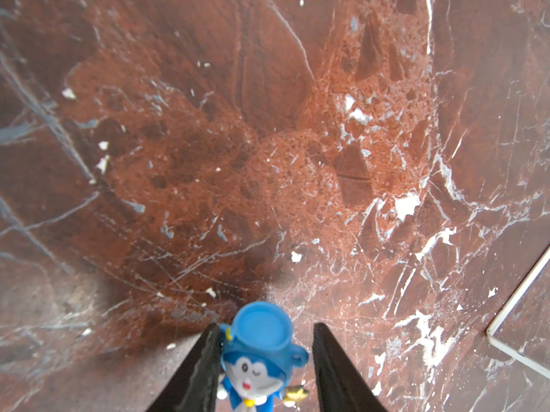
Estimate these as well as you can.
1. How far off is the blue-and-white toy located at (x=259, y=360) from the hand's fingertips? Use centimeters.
1.1 centimetres
